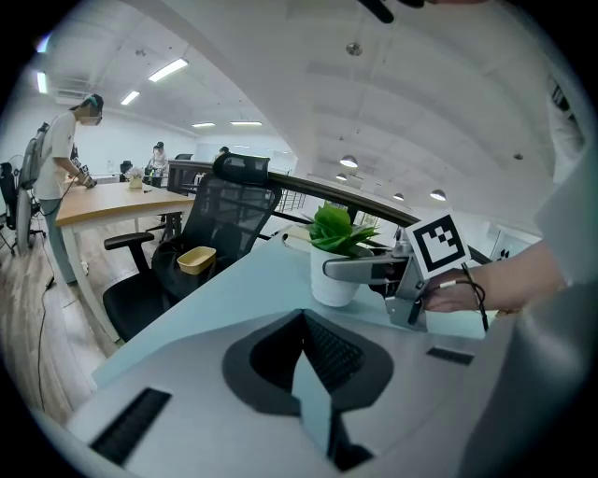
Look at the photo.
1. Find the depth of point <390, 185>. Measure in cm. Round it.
~575 centimetres.
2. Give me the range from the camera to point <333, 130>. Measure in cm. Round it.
~393 centimetres.
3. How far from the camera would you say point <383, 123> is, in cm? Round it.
~286 centimetres.
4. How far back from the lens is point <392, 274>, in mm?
~150 millimetres.
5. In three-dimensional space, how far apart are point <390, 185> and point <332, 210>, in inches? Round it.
~293 inches.
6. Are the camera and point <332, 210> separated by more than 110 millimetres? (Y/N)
Y.
